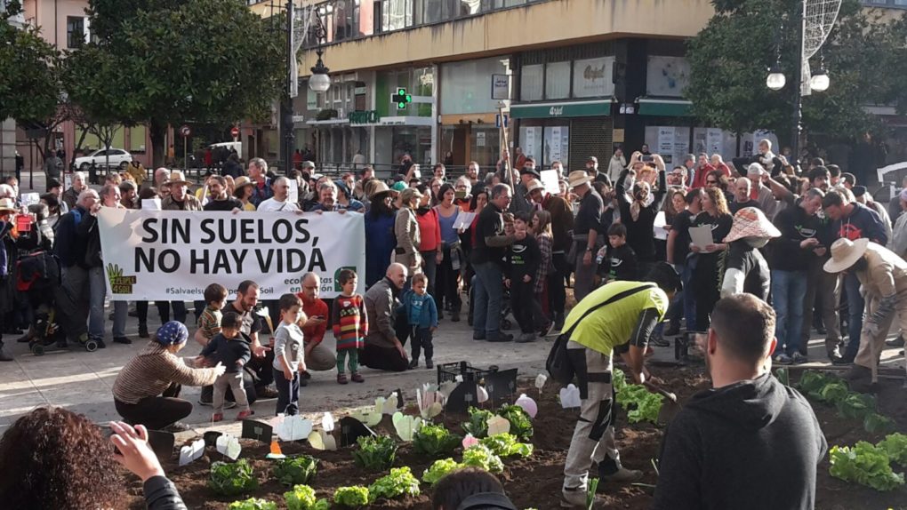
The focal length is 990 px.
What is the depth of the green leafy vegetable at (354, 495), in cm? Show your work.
Edges: (333, 499), (370, 495)
True span ≈ 26.0 cm
Span in the image = √((370 − 333)² + (499 − 495)²) = 37 px
Depth = focal length × true span ÷ span in the image = 990 × 26.0 ÷ 37 = 695.7 cm
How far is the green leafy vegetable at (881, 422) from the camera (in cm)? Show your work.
Edges: (862, 422), (894, 423)
True span ≈ 27.6 cm
Span in the image = √((894 − 862)² + (423 − 422)²) = 32 px
Depth = focal length × true span ÷ span in the image = 990 × 27.6 ÷ 32 = 853.9 cm
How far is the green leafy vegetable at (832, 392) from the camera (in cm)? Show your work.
Edges: (818, 393), (849, 393)
True span ≈ 29.6 cm
Span in the image = 849 − 818 = 31 px
Depth = focal length × true span ÷ span in the image = 990 × 29.6 ÷ 31 = 945.3 cm
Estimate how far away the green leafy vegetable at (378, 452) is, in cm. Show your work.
Edges: (353, 452), (397, 452)
True span ≈ 33.9 cm
Span in the image = 397 − 353 = 44 px
Depth = focal length × true span ÷ span in the image = 990 × 33.9 ÷ 44 = 762.8 cm
